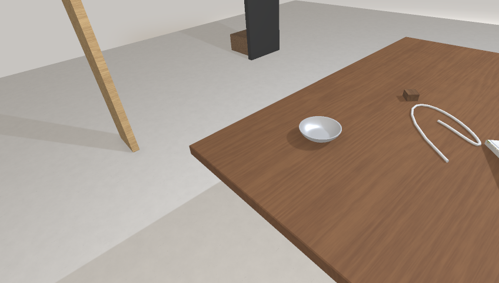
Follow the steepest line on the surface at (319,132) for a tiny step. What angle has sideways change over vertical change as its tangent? Around 90°.
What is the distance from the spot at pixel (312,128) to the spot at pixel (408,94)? Around 0.31 m.
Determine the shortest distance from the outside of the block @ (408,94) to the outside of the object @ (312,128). Around 0.26 m.
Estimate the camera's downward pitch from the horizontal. Around 37°.
